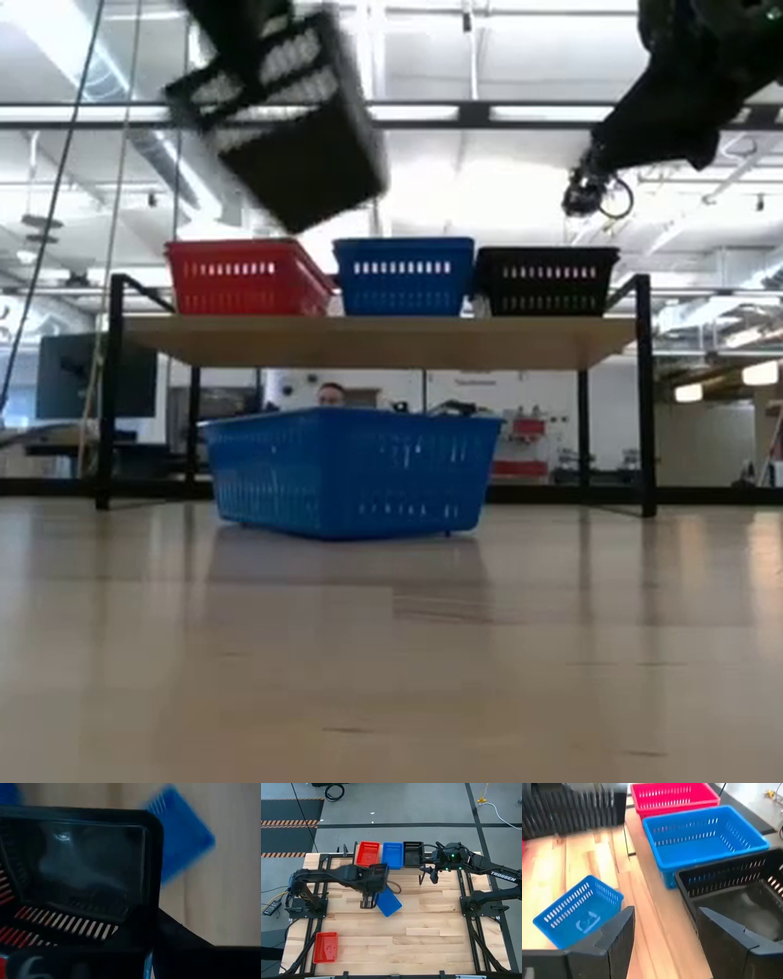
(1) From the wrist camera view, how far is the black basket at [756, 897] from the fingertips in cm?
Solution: 18.9
